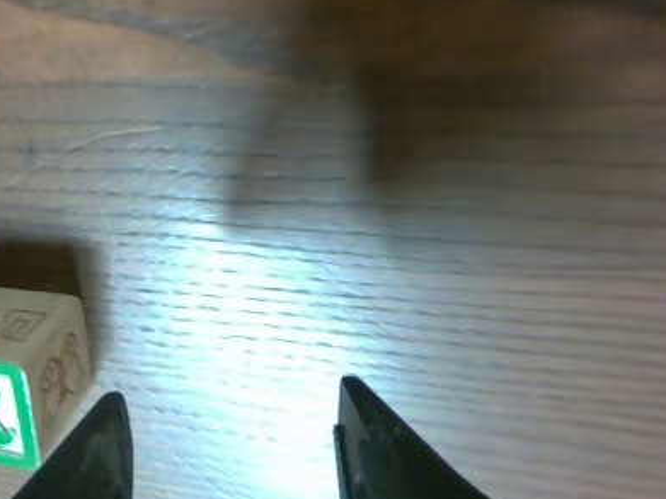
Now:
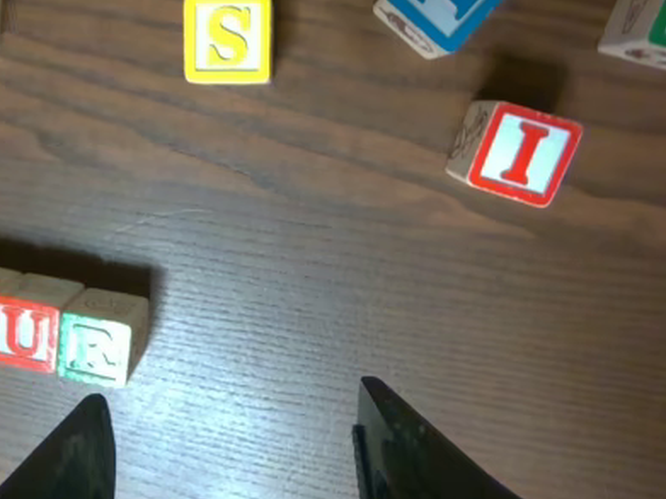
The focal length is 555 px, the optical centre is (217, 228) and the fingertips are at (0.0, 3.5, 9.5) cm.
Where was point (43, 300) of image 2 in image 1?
out of view
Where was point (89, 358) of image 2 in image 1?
out of view
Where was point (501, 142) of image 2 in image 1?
out of view
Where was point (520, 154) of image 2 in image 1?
out of view
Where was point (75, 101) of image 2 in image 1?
out of view
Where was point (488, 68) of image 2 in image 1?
out of view
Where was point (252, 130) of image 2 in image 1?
out of view
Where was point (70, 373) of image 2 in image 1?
out of view
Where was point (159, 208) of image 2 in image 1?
[63, 135]
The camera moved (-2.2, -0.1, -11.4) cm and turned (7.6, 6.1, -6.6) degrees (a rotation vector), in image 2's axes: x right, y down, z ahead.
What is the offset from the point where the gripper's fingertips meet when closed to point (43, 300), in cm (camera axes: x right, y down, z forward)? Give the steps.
Same point in image 1: out of view, so can't triangulate
Estimated depth: about 22.7 cm
Right of the camera = (x - centre x) * depth / focal length = (43 - 217) * 22.7 / 555 = -7.1 cm
Down from the camera = (y - centre y) * depth / focal length = (300 - 228) * 22.7 / 555 = 2.9 cm
From the fingertips = (right, down, depth) - fingertips = (-7.1, 2.9, 22.7) - (0.0, 3.5, 9.5) = (-7.1, -0.6, 13.2) cm
Between the fingers? no
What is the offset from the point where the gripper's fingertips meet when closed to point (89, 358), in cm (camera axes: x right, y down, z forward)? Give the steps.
Same point in image 1: out of view, so can't triangulate
Estimated depth: about 22.6 cm
Right of the camera = (x - centre x) * depth / focal length = (89 - 217) * 22.6 / 555 = -5.2 cm
Down from the camera = (y - centre y) * depth / focal length = (358 - 228) * 22.6 / 555 = 5.3 cm
From the fingertips = (right, down, depth) - fingertips = (-5.2, 5.3, 22.6) - (0.0, 3.5, 9.5) = (-5.2, 1.8, 13.1) cm
Between the fingers? no
